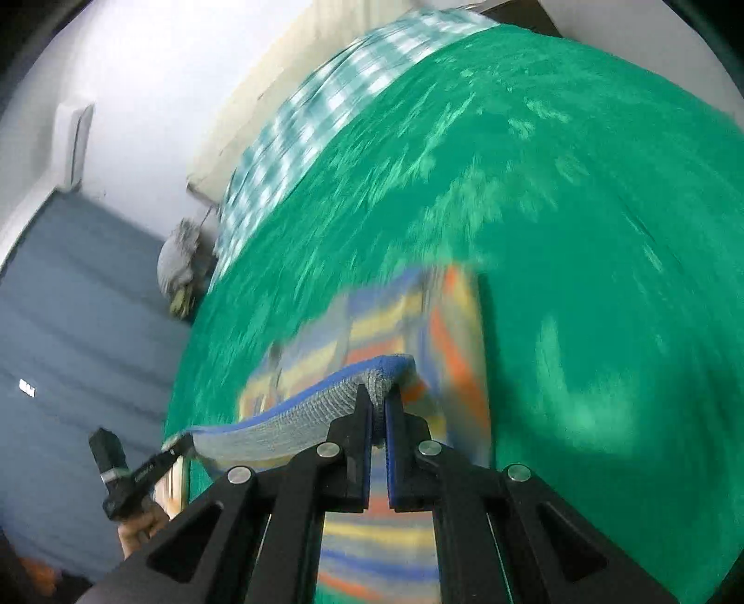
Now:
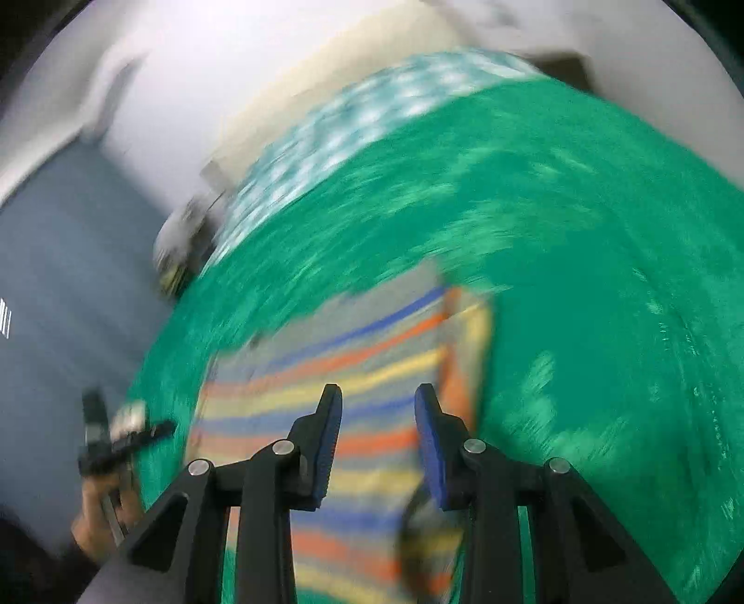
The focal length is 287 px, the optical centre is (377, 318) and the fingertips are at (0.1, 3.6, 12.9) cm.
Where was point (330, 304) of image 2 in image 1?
[339, 300]
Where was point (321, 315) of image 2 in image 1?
[332, 313]
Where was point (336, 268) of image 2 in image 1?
[338, 261]
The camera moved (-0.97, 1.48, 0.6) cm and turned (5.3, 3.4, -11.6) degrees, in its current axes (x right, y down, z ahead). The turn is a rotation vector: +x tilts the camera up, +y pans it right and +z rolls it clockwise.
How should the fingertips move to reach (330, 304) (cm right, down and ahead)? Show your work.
Match in image 1: (339, 300)
Lens distortion: small
Corrected for the turn = (339, 300) rotated by (-5.3, -3.4, 11.6) degrees = (324, 317)
Parallax in y = 317 - 304 = 13 px
Pixels from centre = 317 - 318 = -1 px
Depth = (focal length · move down - pixels from centre · move ahead) / parallax = (287 · 1.48 - (-1) · 0.6) / 13 = (424.76 - (-0.6)) / 13 = 425.36 / 13 = 32.7 cm
Right of the camera = (x - centre x) · depth / focal length = (330 - 377) · 32.7 / 287 = -5.4 cm
Down from the camera = (y - centre y) · depth / focal length = (304 - 318) · 32.7 / 287 = -1.6 cm
Offset = (right, down, depth) - fingertips = (-5.4, -1.6, 32.7) - (0.1, 3.6, 12.9) = (-5.5, -5.2, 19.8) cm
Is that point where the fingertips would close? no
